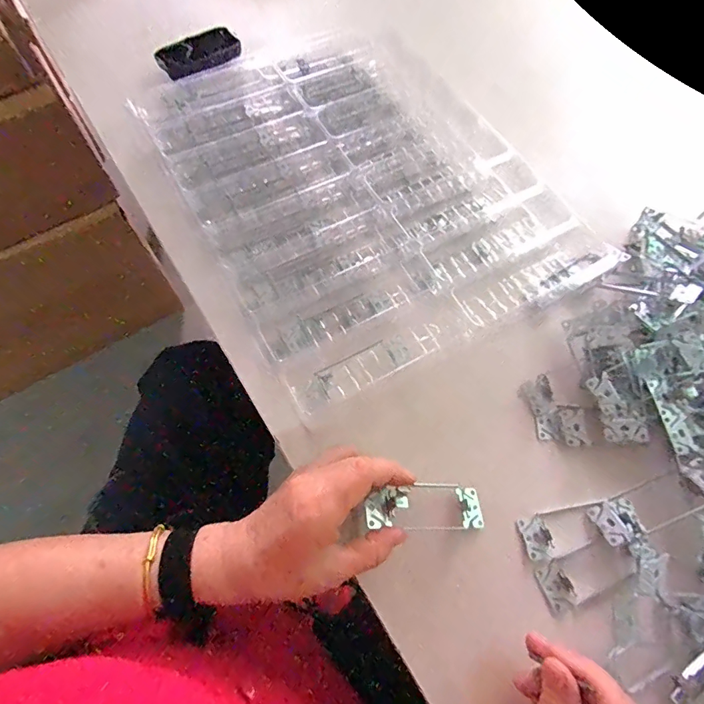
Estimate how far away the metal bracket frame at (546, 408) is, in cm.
40.0
